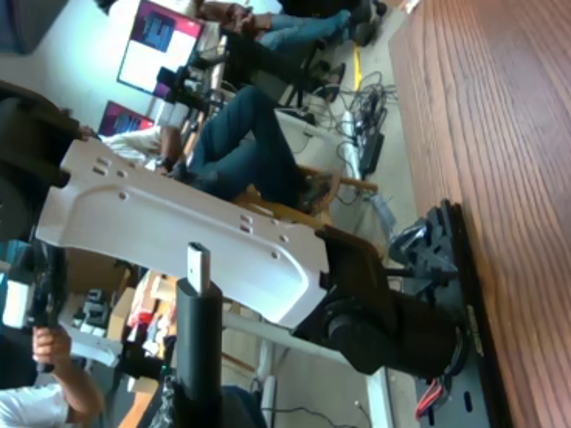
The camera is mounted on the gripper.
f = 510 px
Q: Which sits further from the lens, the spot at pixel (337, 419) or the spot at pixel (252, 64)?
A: the spot at pixel (252, 64)
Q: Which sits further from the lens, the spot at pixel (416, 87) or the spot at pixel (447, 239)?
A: the spot at pixel (416, 87)
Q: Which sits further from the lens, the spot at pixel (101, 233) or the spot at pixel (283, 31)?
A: the spot at pixel (283, 31)
